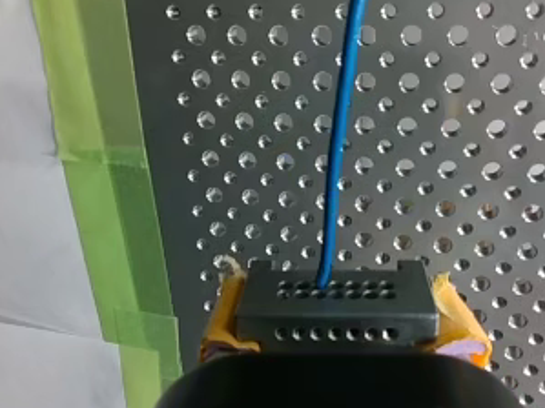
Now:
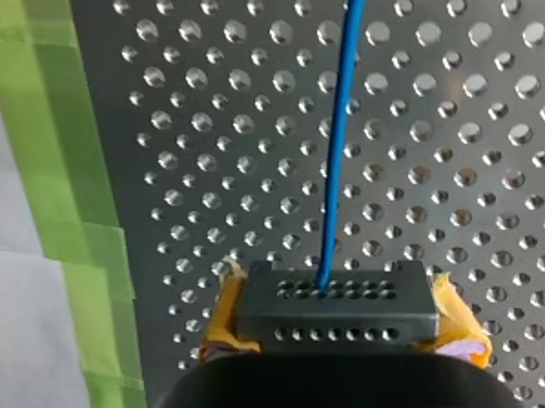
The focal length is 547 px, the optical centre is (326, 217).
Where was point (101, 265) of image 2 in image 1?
[155, 348]
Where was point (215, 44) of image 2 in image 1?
[268, 169]
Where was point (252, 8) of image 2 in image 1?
[300, 142]
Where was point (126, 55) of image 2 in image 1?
[190, 176]
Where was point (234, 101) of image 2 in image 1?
[282, 214]
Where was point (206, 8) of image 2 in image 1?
[262, 141]
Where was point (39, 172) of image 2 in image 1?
[105, 268]
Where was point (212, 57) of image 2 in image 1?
[264, 179]
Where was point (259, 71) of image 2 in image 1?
[305, 191]
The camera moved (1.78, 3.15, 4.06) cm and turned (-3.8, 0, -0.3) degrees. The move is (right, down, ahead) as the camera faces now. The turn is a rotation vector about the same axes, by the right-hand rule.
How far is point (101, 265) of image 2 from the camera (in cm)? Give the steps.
Match in image 1: (155, 348)
Lens distortion: small
Without the rotation = (155, 348) rotated by (3.8, 0, 0.3) degrees = (157, 309)
Parallax in x = 157 - 101 = 56 px
Pixels from centre = 157 - 326 = -169 px
Depth = (focal length * move right - pixels from centre * move ahead) / parallax = (547 * 1.78 - (-169) * 4.06) / 56 = (973.66 - (-686.14)) / 56 = 1659.8 / 56 = 29.6 cm
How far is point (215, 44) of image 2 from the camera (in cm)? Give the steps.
Match in image 1: (268, 169)
Lens distortion: small
Without the rotation = (268, 169) rotated by (3.8, 0, 0.3) degrees = (268, 132)
Parallax in y = 132 - 44 = 88 px
Pixels from centre = 132 - 217 = -85 px
Depth = (focal length * move down - pixels from centre * move ahead) / parallax = (547 * 3.15 - (-85) * 4.06) / 88 = (1723.05 - (-345.1)) / 88 = 2068.15 / 88 = 23.5 cm
